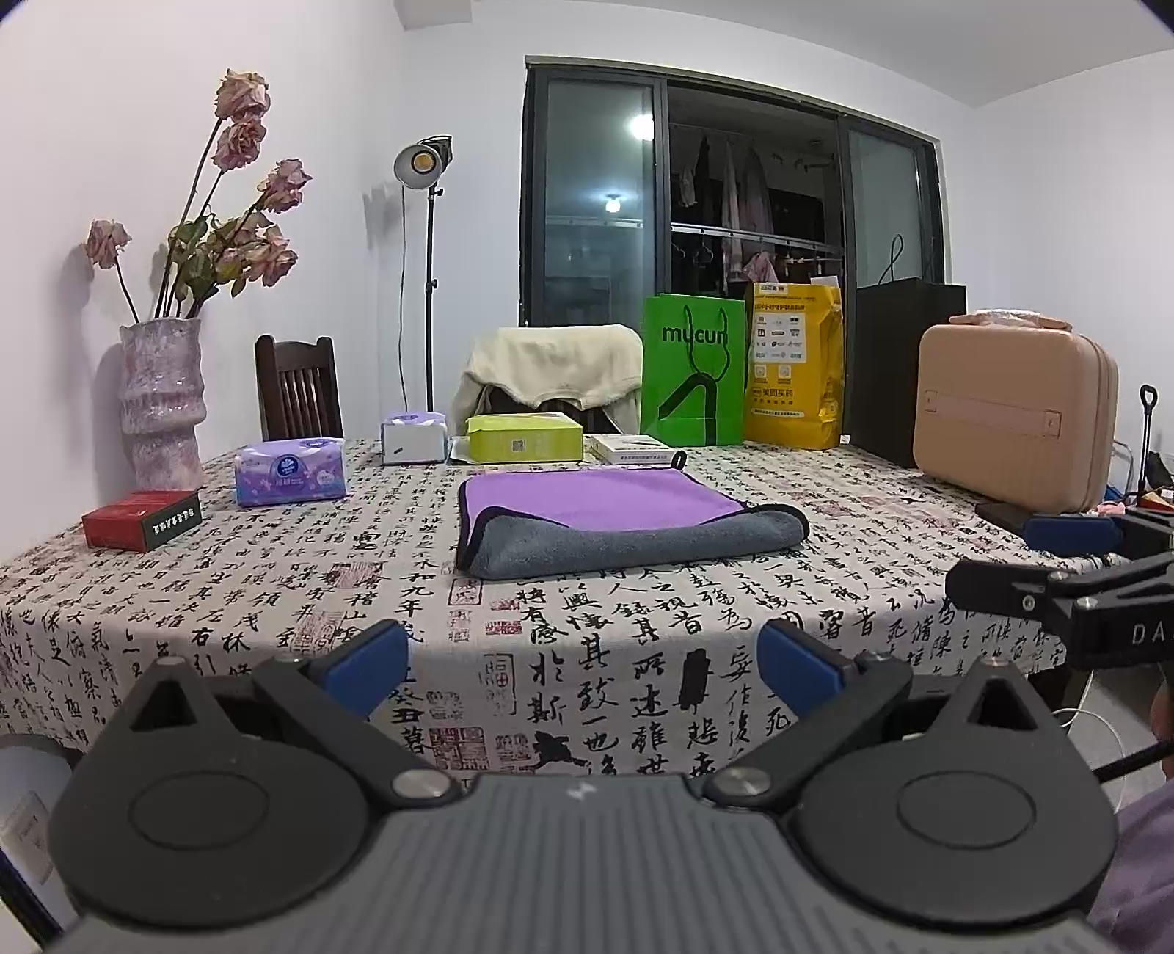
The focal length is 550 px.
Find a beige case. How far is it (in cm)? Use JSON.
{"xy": [1017, 426], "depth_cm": 52.1}
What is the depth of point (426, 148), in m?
1.664
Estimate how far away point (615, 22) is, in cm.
188.9
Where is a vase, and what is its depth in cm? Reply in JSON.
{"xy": [160, 404], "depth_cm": 53.8}
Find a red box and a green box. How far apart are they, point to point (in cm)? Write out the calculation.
Red box: pixel (141, 519), depth ≈ 39.2 cm
Green box: pixel (525, 437), depth ≈ 79.0 cm
Gap across the image ≈ 34.7 cm
Depth gap = 79.0 - 39.2 = 39.8 cm
Straight-line distance = sqrt(gap across the image^2 + depth gap^2) = sqrt(34.7^2 + 39.8^2) = 52.8 cm
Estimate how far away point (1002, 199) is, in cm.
229.6
